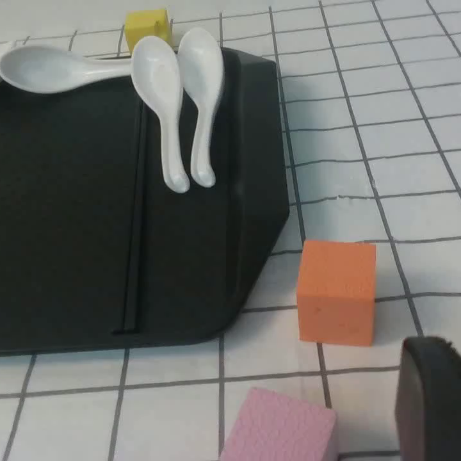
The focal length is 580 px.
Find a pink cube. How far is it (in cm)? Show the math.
Location: (280, 425)
Edges: (233, 424), (336, 424)
Apparent size = 336 - 233 = 103 px
True size ≈ 3.9 cm
Distance from the camera = focal length × true size / apparent size = 580 × 3.9 / 103 = 22.0 cm
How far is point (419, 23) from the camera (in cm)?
47.4
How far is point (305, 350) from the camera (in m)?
0.274
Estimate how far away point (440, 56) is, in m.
0.436
